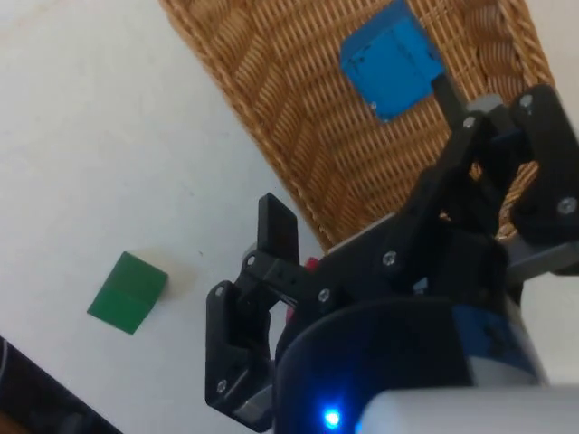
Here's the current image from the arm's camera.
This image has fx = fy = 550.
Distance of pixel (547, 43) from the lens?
390 mm

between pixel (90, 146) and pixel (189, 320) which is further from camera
pixel (189, 320)

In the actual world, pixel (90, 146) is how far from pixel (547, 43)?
371 mm

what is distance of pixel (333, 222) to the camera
433 mm

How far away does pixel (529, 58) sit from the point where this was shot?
342 mm

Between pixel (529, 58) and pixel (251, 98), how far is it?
178 mm

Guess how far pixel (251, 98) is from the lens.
376 mm

